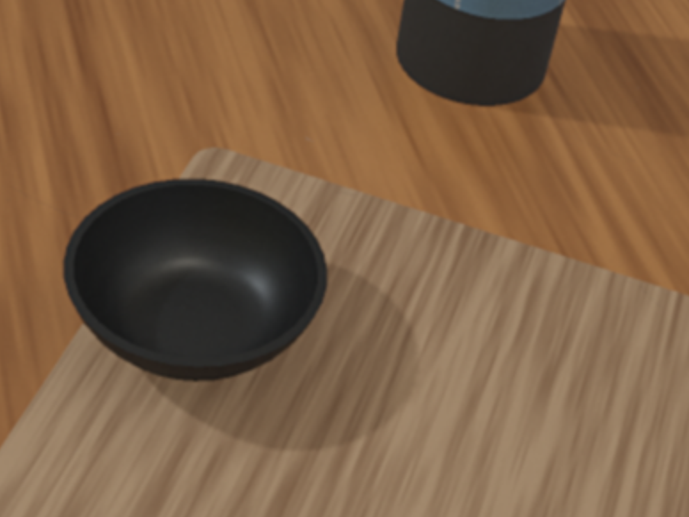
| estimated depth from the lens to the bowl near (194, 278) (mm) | 452 |
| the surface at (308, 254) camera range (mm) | 437 |
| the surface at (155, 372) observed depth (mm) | 406 |
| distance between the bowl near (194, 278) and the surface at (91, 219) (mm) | 39 |
